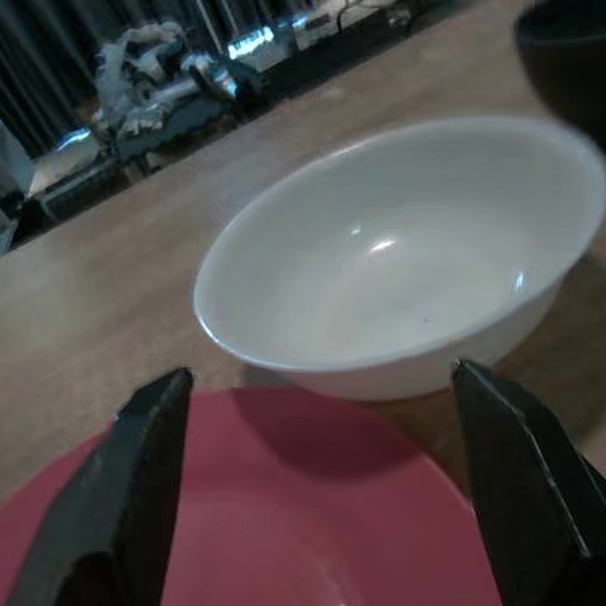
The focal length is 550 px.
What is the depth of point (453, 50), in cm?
43.4
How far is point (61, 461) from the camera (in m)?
0.233
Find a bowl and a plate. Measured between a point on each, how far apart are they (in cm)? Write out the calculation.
Bowl: pixel (400, 275), depth ≈ 22.5 cm
Plate: pixel (250, 558), depth ≈ 16.5 cm
Offset in the image plane ≈ 10.7 cm
Depth offset = 22.5 - 16.5 = 6.0 cm
Straight-line distance = √(offset in the image plane² + depth offset²) = √(10.7² + 6.0²) = 12.3 cm
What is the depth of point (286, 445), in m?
0.180
